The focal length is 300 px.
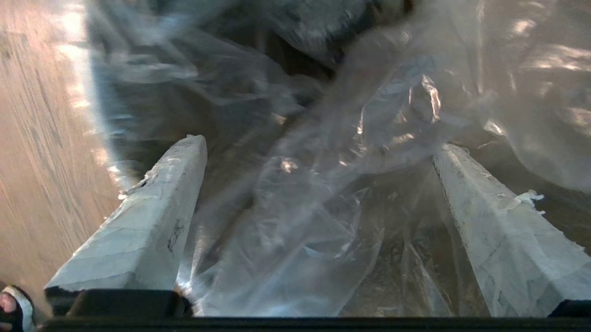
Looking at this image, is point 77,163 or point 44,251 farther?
point 44,251

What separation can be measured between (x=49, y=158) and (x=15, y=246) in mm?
458

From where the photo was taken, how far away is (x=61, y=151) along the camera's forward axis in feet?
2.01

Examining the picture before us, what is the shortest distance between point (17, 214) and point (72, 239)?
0.665ft

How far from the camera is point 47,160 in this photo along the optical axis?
2.116 ft

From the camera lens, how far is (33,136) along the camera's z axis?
62.9cm

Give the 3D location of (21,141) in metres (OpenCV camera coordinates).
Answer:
(-0.602, -0.061, 0.651)

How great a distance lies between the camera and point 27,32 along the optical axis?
1.678 ft

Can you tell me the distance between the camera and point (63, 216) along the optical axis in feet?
2.35

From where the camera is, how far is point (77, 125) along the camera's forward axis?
0.56 metres

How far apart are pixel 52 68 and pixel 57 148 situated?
0.17m

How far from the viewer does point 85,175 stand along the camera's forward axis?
61.7cm

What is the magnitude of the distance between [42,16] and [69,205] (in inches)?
15.99

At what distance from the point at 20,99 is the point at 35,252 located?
19.70 inches

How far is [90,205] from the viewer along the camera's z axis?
0.65m

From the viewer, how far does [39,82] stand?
1.811 ft

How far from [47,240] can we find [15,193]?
14.2 centimetres

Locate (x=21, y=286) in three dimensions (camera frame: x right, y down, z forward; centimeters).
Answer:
(-89.5, 38.4, 97.3)

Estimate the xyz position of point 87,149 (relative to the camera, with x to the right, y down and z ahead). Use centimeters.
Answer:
(-40.6, -3.9, 57.9)
